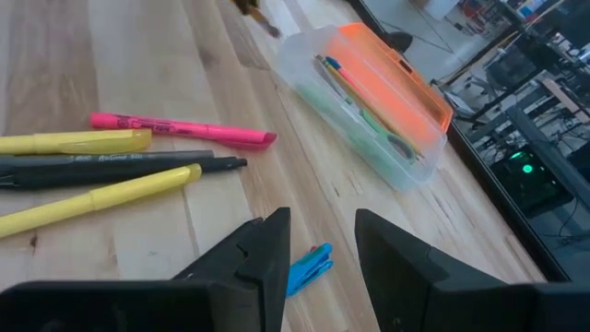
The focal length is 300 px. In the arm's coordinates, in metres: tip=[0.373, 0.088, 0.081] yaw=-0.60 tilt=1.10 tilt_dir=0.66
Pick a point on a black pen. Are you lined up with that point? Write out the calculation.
Black pen: pixel (111, 167)
Spot straight below the gripper: (226, 289)
Gap right in the picture ≈ -0.082 m
Gap up in the picture ≈ 0.056 m
Picture right, in the arm's axes = (cos(yaw), sin(yaw)) = (cos(-0.60), sin(-0.60)) = (0.825, -0.565)
Picture up, in the arm's axes = (-sin(yaw), cos(yaw)) = (0.565, 0.825)
Move = gap right × picture right + gap up × picture up = -0.082 × (0.825, -0.565) + 0.056 × (0.565, 0.825) = (-0.036, 0.093) m
New position = tip + move = (0.373, 0.088) + (-0.036, 0.093) = (0.337, 0.181) m
Distance to move = √((-0.036)² + 0.093²) = 0.100 m
Lined up (within 0.02 m)? 0.100 ≥ 0.02, so no
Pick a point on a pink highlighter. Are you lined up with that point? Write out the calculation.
Pink highlighter: pixel (184, 129)
Spot straight below the gripper: (226, 289)
Gap right in the picture ≈ -0.050 m
Gap up in the picture ≈ 0.106 m
Picture right, in the arm's axes = (cos(yaw), sin(yaw)) = (cos(-0.60), sin(-0.60)) = (0.825, -0.565)
Picture up, in the arm's axes = (-sin(yaw), cos(yaw)) = (0.565, 0.825)
Move = gap right × picture right + gap up × picture up = -0.050 × (0.825, -0.565) + 0.106 × (0.565, 0.825) = (0.019, 0.116) m
New position = tip + move = (0.373, 0.088) + (0.019, 0.116) = (0.392, 0.204) m
Distance to move = √(0.019² + 0.116²) = 0.118 m
Lined up (within 0.02 m)? 0.118 ≥ 0.02, so no
